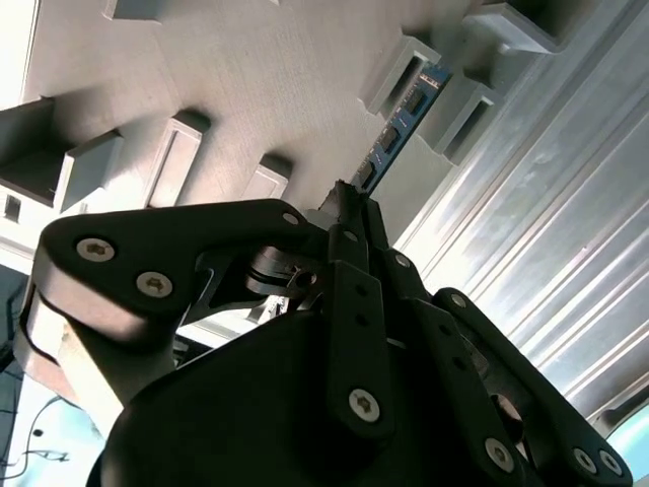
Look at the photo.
Does the camera see pixel column 145, row 323 at a greater distance than pixel column 393, row 123?
Options: Yes | No
No
Depth reading at pixel column 209, row 361?
Options: 3.2 cm | 6.9 cm
6.9 cm
Pixel column 393, row 123 and pixel column 587, row 310: distance?
Options: 20.2 cm | 29.3 cm
20.2 cm
How far is pixel column 522, row 17 from pixel column 122, row 309?
Options: 149.5 cm | 33.9 cm | 16.1 cm | 71.2 cm
16.1 cm
Along the viewing direction, how far away is pixel column 62, row 131?
Options: 20.6 cm | 36.3 cm
20.6 cm
